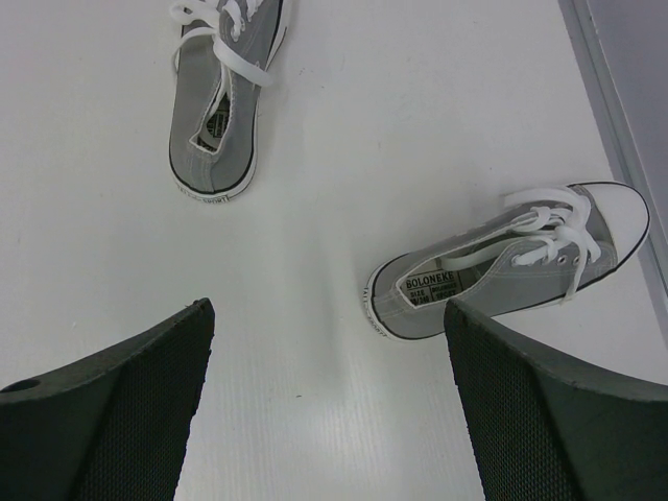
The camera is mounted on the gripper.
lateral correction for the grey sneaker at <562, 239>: right
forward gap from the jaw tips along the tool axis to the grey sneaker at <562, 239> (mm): 105
